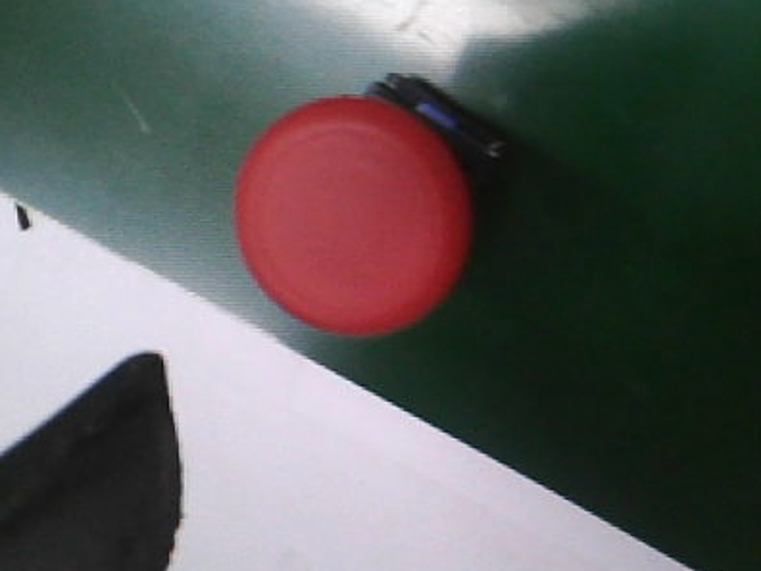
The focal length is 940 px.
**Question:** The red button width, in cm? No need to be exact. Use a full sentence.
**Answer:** For the red button, the width is 4 cm.

